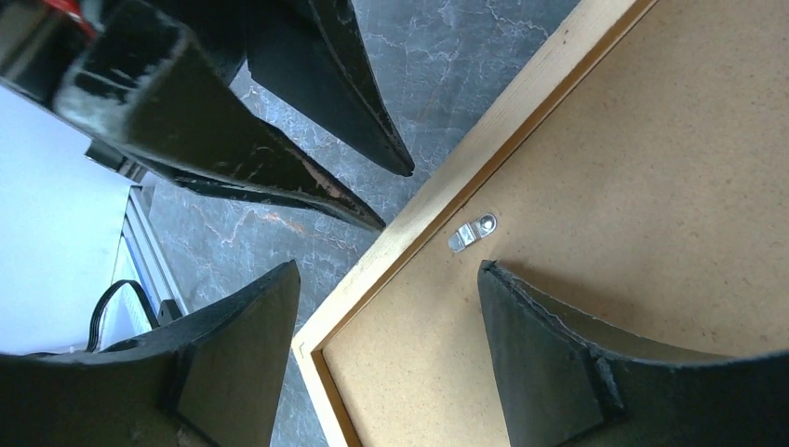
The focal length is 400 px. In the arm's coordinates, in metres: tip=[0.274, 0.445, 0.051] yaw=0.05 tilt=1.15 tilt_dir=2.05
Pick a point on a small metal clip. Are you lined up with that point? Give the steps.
Small metal clip: pixel (480, 227)
Spot straight below the gripper: (435, 269)
Offset right in the image ≈ 0.023 m
Offset up in the image ≈ 0.017 m
Image right, in the arm's axes = (cos(yaw), sin(yaw)) = (cos(0.05), sin(0.05)) = (0.999, 0.050)
Image up, in the arm's axes = (-sin(yaw), cos(yaw)) = (-0.050, 0.999)
Move = offset right × image right + offset up × image up = 0.023 × (0.999, 0.050) + 0.017 × (-0.050, 0.999) = (0.022, 0.018) m
New position = tip + move = (0.274, 0.445) + (0.022, 0.018) = (0.296, 0.463) m
Length of the move = √(0.022² + 0.018²) = 0.028 m
Lined up (within 0.02 m)? 0.028 ≥ 0.02, so no
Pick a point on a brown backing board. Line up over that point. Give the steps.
Brown backing board: pixel (636, 195)
Spot straight below the gripper: (435, 269)
Offset right in the image ≈ 0.077 m
Offset up in the image ≈ 0.023 m
Image right, in the arm's axes = (cos(yaw), sin(yaw)) = (cos(0.05), sin(0.05)) = (0.999, 0.050)
Image up, in the arm's axes = (-sin(yaw), cos(yaw)) = (-0.050, 0.999)
Move = offset right × image right + offset up × image up = 0.077 × (0.999, 0.050) + 0.023 × (-0.050, 0.999) = (0.076, 0.027) m
New position = tip + move = (0.274, 0.445) + (0.076, 0.027) = (0.350, 0.472) m
Length of the move = √(0.076² + 0.027²) = 0.081 m
Already lined up (within 0.02 m)? 0.081 ≥ 0.02, so no
